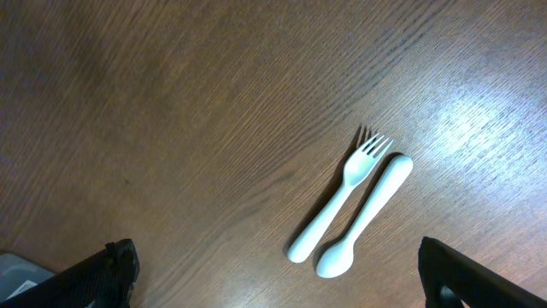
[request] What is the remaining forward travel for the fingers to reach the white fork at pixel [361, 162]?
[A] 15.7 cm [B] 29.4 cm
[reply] A
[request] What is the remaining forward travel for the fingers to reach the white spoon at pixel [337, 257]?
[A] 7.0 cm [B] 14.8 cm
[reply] B
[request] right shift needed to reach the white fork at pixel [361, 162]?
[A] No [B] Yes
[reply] B
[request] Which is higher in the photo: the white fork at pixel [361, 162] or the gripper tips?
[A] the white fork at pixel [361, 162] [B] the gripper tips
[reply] A
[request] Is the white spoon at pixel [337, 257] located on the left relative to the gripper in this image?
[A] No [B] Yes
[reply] A
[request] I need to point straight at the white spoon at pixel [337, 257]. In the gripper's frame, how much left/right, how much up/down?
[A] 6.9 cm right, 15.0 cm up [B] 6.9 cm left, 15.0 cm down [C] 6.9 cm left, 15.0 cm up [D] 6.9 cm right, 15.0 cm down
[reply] D
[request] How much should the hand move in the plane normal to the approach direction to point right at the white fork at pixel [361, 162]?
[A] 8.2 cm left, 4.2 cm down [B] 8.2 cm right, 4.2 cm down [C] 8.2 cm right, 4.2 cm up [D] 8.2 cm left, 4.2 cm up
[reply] B
